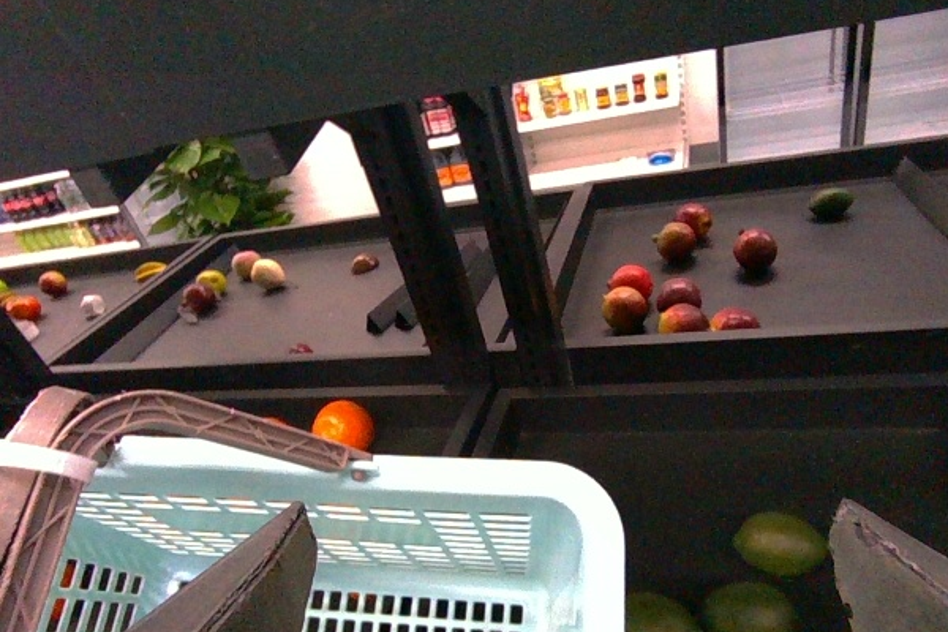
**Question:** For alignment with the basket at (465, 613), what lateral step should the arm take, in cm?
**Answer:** left 4.0 cm

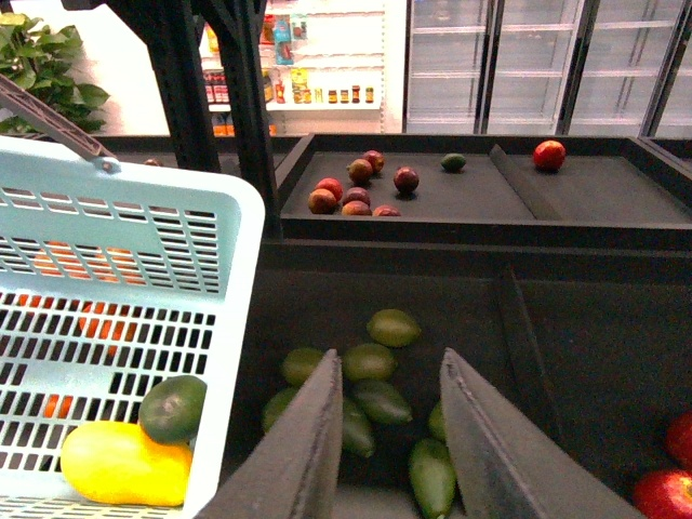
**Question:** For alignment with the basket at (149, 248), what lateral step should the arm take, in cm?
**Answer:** left 19.6 cm

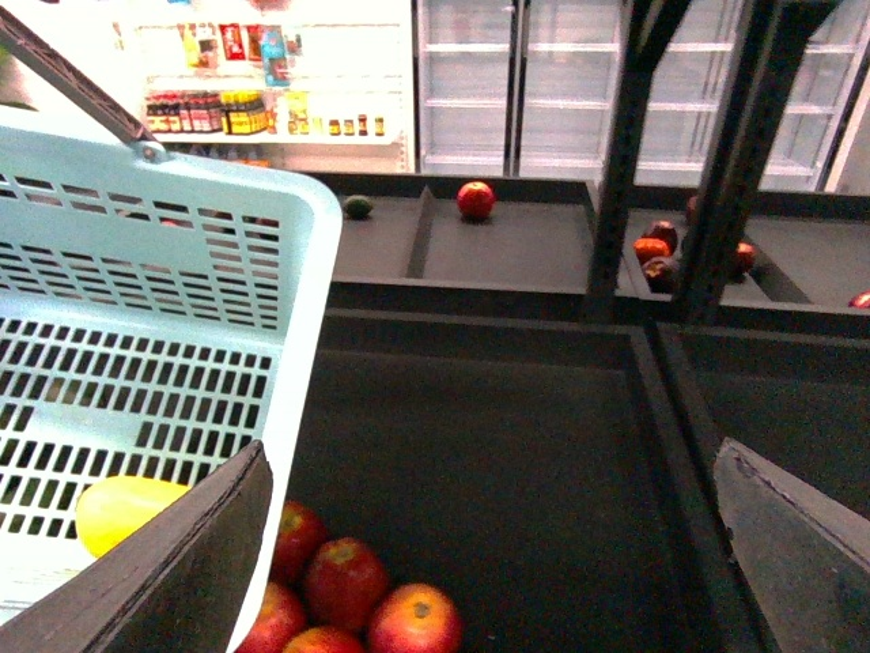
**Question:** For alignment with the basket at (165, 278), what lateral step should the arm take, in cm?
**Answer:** left 22.4 cm

